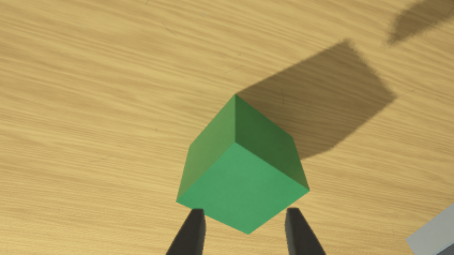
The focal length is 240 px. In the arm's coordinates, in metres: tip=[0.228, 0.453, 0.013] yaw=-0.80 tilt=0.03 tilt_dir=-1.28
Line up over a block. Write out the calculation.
Block: pixel (242, 168)
Going straight down, the gripper lands at: (243, 166)
Error right in the picture: about 0.000 m
Error up in the picture: about -0.001 m
Picture right, in the arm's axes = (cos(yaw), sin(yaw)) = (cos(-0.80), sin(-0.80)) = (0.697, -0.717)
Picture up, in the arm's axes = (-sin(yaw), cos(yaw)) = (0.717, 0.697)
Move = error right * picture right + error up * picture up = 0.000 * (0.697, -0.717) + (-0.001) * (0.717, 0.697) = (-0.001, -0.001) m
New position = tip + move = (0.228, 0.453) + (-0.001, -0.001) = (0.227, 0.452) m
Distance to move = sqrt((-0.001)^2 + (-0.001)^2) = 0.001 m
Lined up before the move (within 0.02 m)? 0.001 < 0.02, so yes
